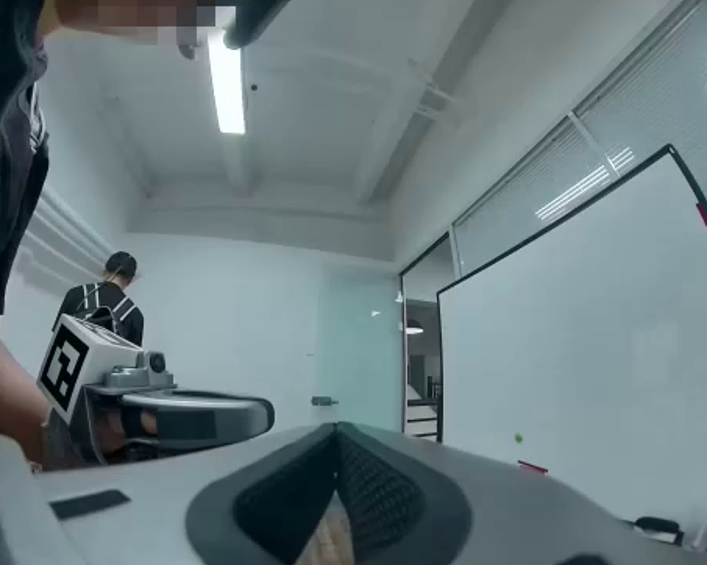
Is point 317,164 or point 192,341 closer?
point 192,341

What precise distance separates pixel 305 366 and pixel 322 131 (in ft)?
7.769

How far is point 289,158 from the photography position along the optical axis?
8.299 feet

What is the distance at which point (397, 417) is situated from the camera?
6.965ft

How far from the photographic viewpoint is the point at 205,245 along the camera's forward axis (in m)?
2.220

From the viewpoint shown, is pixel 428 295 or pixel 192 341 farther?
pixel 428 295

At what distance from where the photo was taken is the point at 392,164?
2711 millimetres

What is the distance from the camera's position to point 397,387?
87.54 inches

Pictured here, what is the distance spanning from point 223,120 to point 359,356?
229.0 centimetres

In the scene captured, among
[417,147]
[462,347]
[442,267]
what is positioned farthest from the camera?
[442,267]

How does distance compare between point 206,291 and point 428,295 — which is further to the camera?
point 428,295

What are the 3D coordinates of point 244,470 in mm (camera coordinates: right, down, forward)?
(-33, 58, 55)

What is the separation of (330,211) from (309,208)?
0.252m

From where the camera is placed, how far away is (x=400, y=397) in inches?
86.70

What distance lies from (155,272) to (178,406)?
106.40 inches

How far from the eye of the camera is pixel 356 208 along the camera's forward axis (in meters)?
3.006

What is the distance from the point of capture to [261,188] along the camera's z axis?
2.720 metres

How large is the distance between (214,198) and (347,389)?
103.65 inches

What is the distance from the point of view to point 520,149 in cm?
118.7

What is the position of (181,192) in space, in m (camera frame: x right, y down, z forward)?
(-2.090, -1.163, 2.428)

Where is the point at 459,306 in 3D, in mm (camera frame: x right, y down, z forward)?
(546, 117, 1159)

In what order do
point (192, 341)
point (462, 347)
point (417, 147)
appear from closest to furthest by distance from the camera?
point (462, 347)
point (192, 341)
point (417, 147)

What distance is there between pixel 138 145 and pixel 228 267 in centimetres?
185.1
